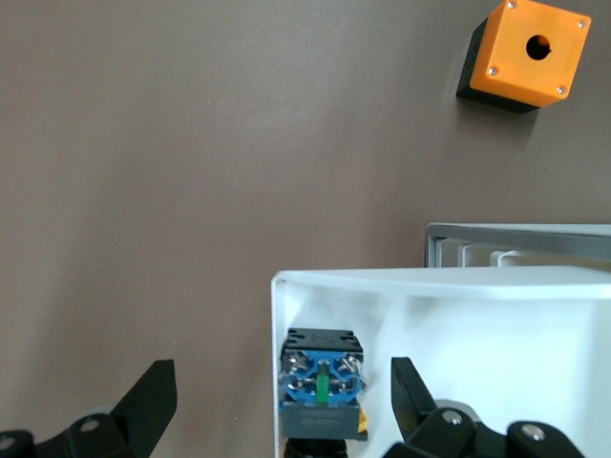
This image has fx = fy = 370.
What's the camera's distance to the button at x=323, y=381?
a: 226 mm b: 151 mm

b

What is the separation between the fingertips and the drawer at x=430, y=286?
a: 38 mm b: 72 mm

b

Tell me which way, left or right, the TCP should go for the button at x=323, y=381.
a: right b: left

a

